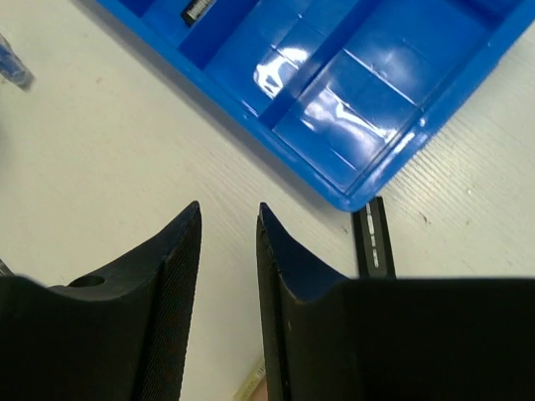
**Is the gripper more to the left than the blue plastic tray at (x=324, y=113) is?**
Yep.

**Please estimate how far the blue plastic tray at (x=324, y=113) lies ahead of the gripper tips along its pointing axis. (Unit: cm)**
15.5 cm.

